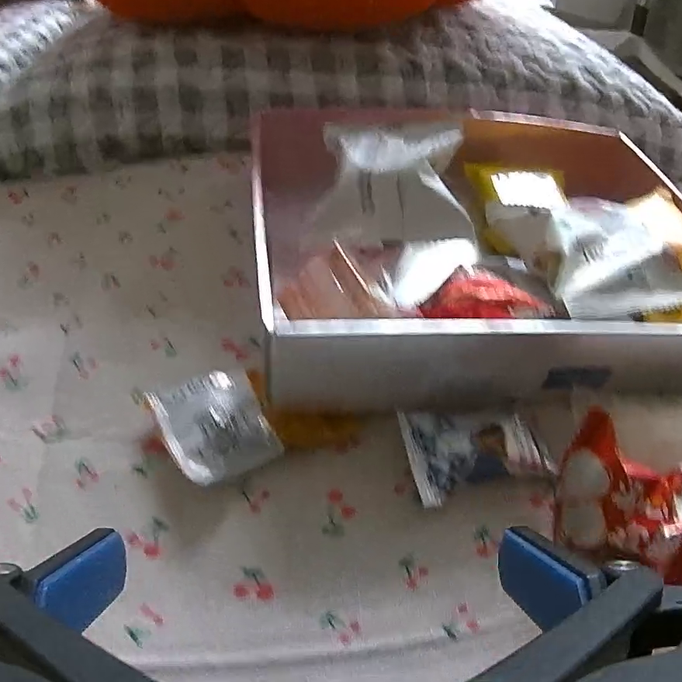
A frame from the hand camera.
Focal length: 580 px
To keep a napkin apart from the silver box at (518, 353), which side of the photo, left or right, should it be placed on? Left.
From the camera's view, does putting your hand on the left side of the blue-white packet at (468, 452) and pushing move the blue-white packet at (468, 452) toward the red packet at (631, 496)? Yes.
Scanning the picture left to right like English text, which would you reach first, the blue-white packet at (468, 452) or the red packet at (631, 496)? The blue-white packet.
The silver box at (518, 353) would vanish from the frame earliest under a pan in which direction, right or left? Left.
